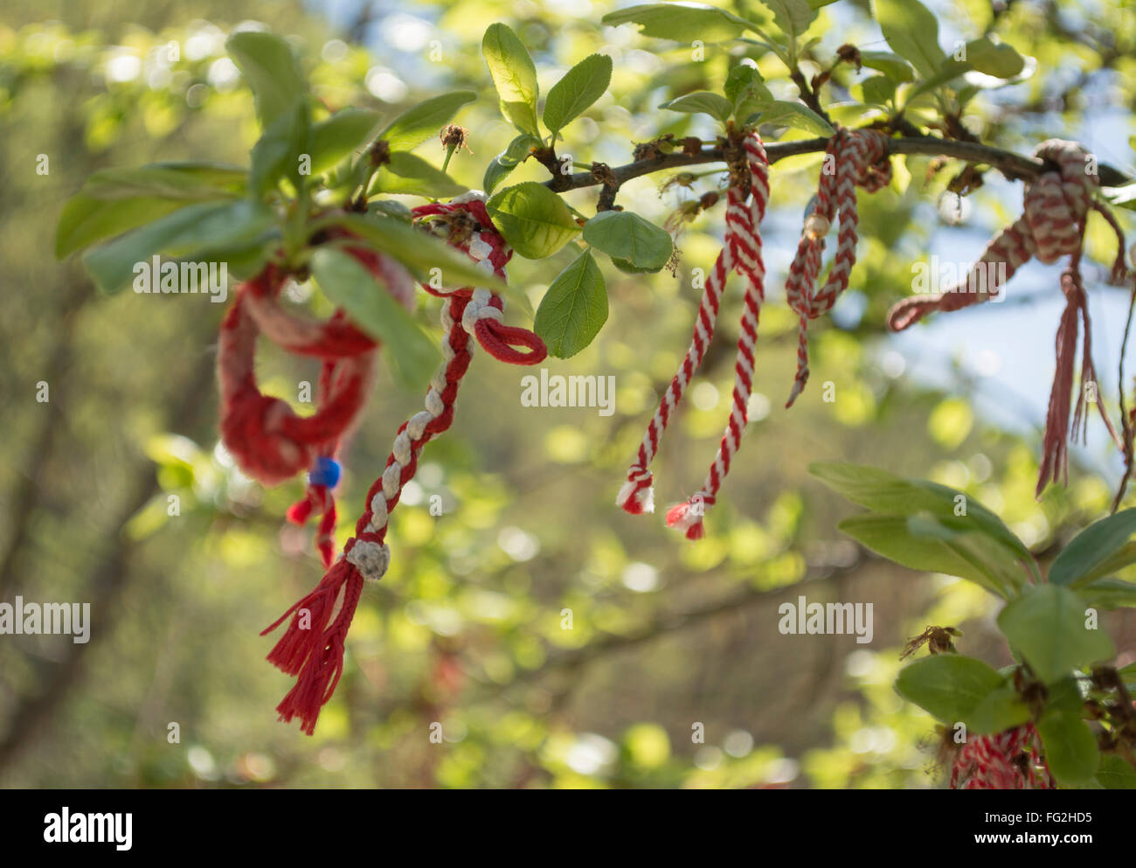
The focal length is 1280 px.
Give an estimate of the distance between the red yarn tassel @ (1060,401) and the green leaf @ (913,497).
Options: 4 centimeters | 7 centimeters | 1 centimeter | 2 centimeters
7 centimeters
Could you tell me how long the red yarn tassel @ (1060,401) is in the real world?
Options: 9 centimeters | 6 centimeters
6 centimeters
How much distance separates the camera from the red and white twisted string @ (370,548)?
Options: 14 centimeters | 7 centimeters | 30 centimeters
30 centimeters
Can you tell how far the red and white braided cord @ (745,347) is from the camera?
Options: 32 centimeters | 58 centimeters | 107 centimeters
32 centimeters
